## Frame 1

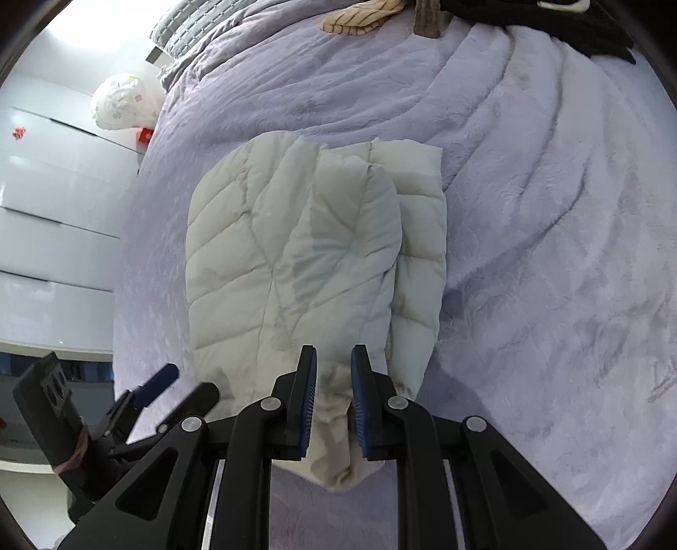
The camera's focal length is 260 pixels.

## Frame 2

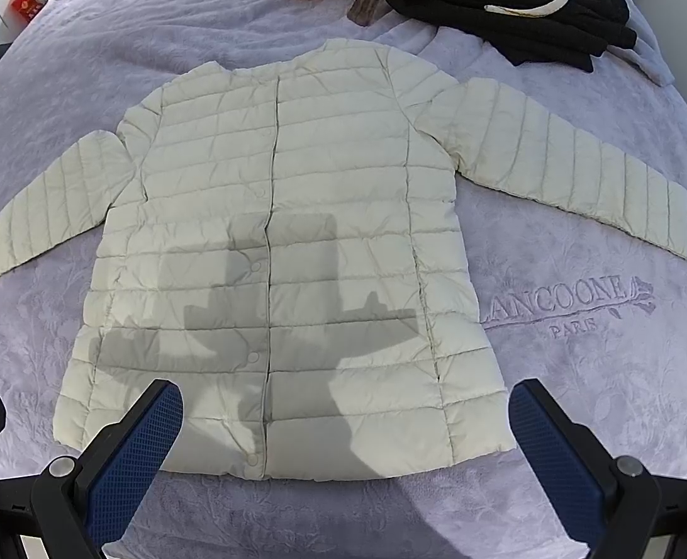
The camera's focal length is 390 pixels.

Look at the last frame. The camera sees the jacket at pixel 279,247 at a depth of 13.7 in.
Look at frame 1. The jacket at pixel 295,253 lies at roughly 6.1 in from the camera.
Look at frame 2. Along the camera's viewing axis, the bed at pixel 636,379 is 11.2 in out.
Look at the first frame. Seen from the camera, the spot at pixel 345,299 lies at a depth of 5.6 in.
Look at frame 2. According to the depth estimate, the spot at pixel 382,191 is 14.2 in from the camera.
